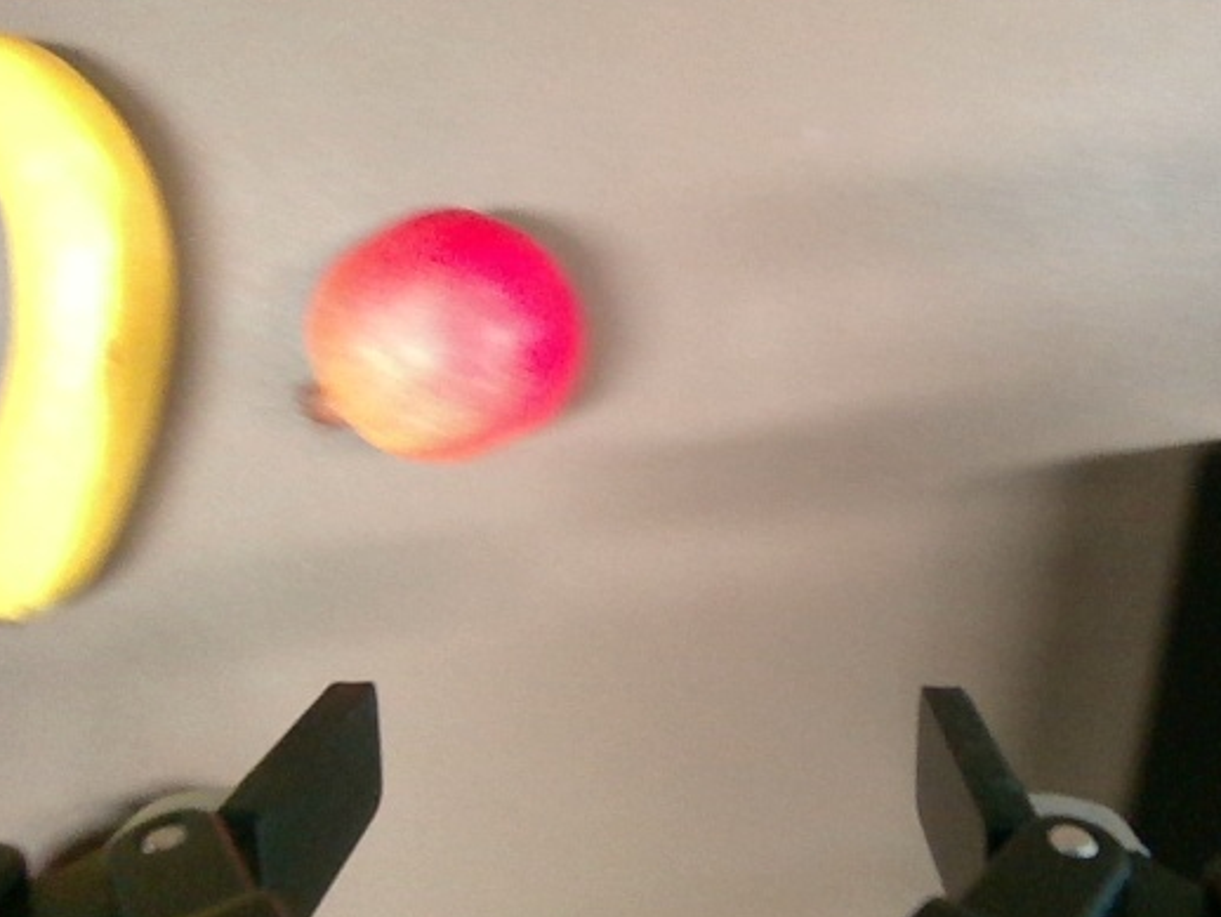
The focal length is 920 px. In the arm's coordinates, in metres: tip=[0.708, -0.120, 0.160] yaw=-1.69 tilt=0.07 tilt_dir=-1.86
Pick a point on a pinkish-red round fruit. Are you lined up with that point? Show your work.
Pinkish-red round fruit: at (444, 326)
Spot straight below the gripper: (645, 519)
Gap right in the image ≈ -0.052 m
Gap up in the image ≈ 0.072 m
Image right, in the arm's axes = (cos(yaw), sin(yaw)) = (cos(-1.69), sin(-1.69)) = (-0.119, -0.993)
Image up, in the arm's axes = (-sin(yaw), cos(yaw)) = (0.993, -0.119)
Move = gap right · image right + gap up · image up = -0.052 · (-0.119, -0.993) + 0.072 · (0.993, -0.119) = (0.078, 0.043) m
Goal = tip + move = (0.708, -0.120) + (0.078, 0.043) = (0.786, -0.077) m
Distance to move = √(0.078² + 0.043²) = 0.089 m
Lined up (within 0.02 m)? 0.089 ≥ 0.02, so no
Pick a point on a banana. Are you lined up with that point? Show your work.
Banana: at (76, 416)
Spot straight below the gripper: (645, 519)
Gap right in the image ≈ -0.171 m
Gap up in the image ≈ 0.047 m
Image right, in the arm's axes = (cos(yaw), sin(yaw)) = (cos(-1.69), sin(-1.69)) = (-0.119, -0.993)
Image up, in the arm's axes = (-sin(yaw), cos(yaw)) = (0.993, -0.119)
Move = gap right · image right + gap up · image up = -0.171 · (-0.119, -0.993) + 0.047 · (0.993, -0.119) = (0.067, 0.164) m
Goal = tip + move = (0.708, -0.120) + (0.067, 0.164) = (0.775, 0.044) m
Distance to move = √(0.067² + 0.164²) = 0.177 m
Lined up (within 0.02 m)? 0.177 ≥ 0.02, so no
